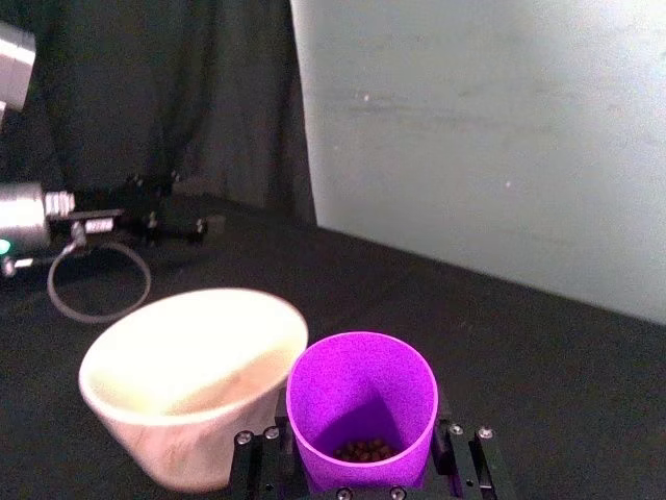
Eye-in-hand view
Q: hey which is further back, the bowl at (186, 370) or the cup at (361, 400)
Answer in a sentence.
A: Of the pair the bowl at (186, 370) and the cup at (361, 400), the one farther out is the bowl.
Q: Are the camera and pixel (462, 327) more than 20 cm apart? Return a boolean.
A: True
Q: Find the distance between pixel (346, 38) and the camera. Measure in centimetres. Answer in a sentence.
A: The camera depth at pixel (346, 38) is 86.3 cm.
Q: distance from the cup at (361, 400) to the bowl at (186, 370) in centimetres? Answer in a sentence.
A: The distance separating the cup at (361, 400) and the bowl at (186, 370) is roughly 18.7 cm.
Q: Estimate the camera's range to pixel (379, 385). Measure in centimetres. Answer in a sentence.
A: The estimated depth of pixel (379, 385) from the camera is 16.7 cm.
